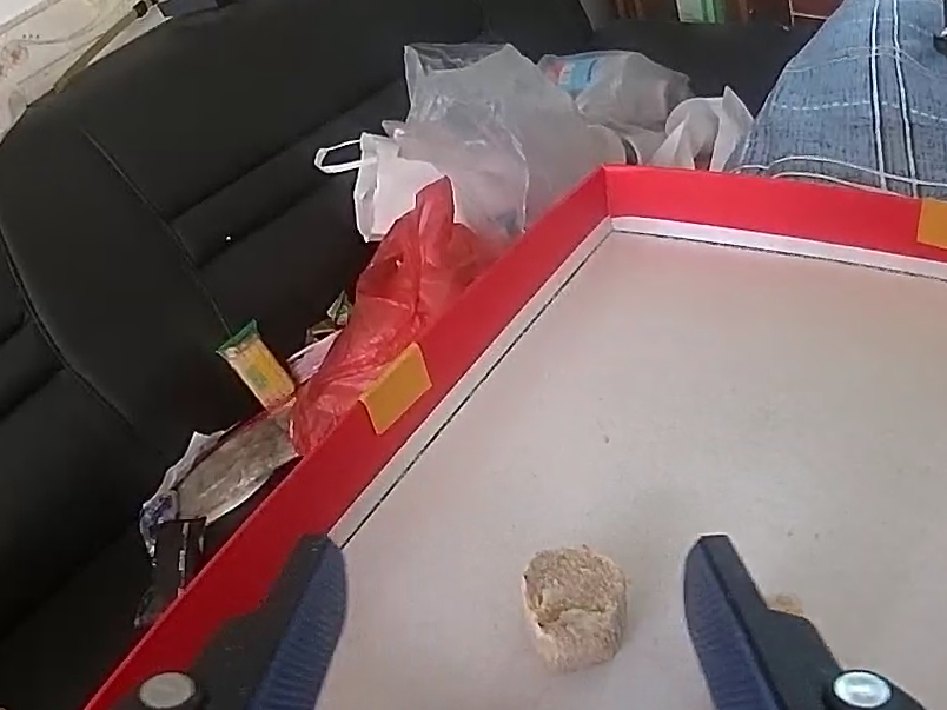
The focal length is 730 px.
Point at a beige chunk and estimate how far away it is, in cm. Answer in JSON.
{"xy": [570, 585], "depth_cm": 14.1}
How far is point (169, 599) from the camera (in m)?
0.615
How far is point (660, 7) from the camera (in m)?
1.417
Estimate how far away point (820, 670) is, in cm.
7.7
